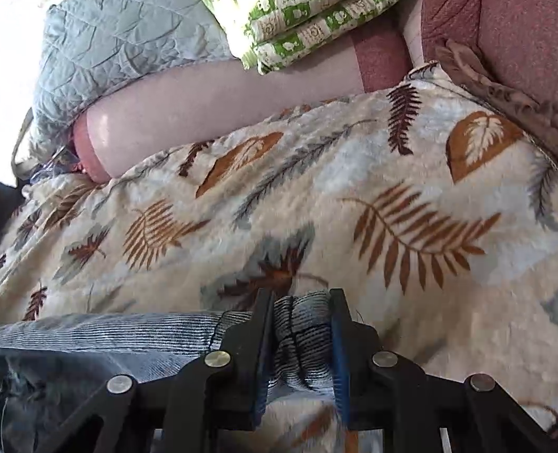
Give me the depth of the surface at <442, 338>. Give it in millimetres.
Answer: Approx. 241 mm.
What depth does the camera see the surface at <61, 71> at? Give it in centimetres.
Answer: Approx. 56.1 cm.
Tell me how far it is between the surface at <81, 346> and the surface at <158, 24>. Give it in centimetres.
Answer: Approx. 58.9 cm.
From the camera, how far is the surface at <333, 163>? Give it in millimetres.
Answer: Approx. 441 mm.
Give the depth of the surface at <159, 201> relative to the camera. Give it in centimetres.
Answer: Approx. 53.9 cm.
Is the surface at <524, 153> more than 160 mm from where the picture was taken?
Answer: Yes.
